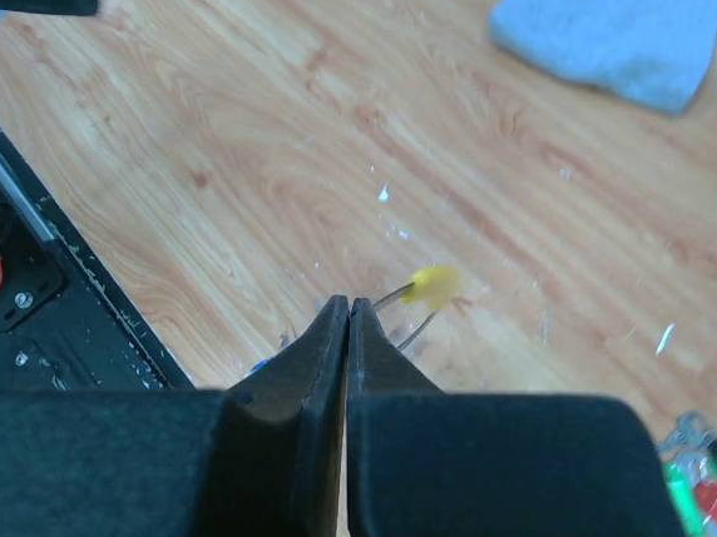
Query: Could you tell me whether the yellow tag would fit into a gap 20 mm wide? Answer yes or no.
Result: No.
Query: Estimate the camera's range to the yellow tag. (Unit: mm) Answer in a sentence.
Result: I'd say 404 mm.
